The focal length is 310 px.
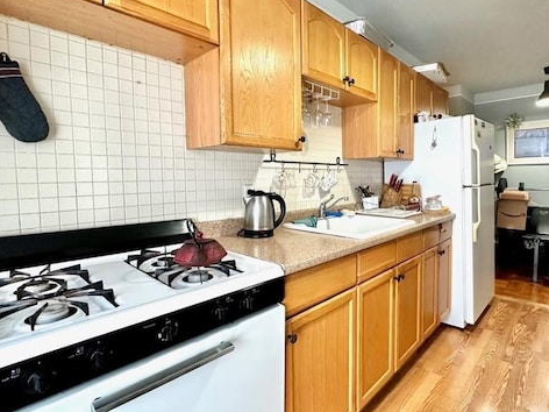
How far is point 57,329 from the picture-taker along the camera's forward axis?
66cm

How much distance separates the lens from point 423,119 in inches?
93.5

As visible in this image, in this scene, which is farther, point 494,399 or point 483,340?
point 483,340

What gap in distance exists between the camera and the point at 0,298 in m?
0.88

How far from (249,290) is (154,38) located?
0.95m

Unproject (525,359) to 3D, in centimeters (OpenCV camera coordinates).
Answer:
(157, 96, 183)

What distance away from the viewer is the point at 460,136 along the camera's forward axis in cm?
207

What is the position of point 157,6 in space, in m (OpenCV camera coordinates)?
(-0.37, -0.64, 1.04)

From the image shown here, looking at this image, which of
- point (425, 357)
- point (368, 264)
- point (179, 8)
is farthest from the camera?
point (425, 357)

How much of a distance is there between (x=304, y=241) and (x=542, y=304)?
264cm

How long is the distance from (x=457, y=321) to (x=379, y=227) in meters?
1.06

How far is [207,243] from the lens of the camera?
1.00m

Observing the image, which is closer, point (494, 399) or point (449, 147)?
point (494, 399)

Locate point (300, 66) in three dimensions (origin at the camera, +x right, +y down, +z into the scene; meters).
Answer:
(0.13, -0.67, 1.48)

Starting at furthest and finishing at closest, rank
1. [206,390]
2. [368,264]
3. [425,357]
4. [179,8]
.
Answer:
[425,357]
[368,264]
[179,8]
[206,390]

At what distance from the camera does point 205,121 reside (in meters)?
1.31

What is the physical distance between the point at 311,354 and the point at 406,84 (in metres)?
2.06

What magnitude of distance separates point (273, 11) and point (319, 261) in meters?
1.08

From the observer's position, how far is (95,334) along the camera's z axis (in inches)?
26.9

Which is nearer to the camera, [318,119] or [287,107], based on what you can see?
[287,107]

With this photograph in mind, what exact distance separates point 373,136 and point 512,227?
8.20ft

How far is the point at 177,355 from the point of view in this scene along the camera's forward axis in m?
0.79

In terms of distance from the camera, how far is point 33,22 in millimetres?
1077
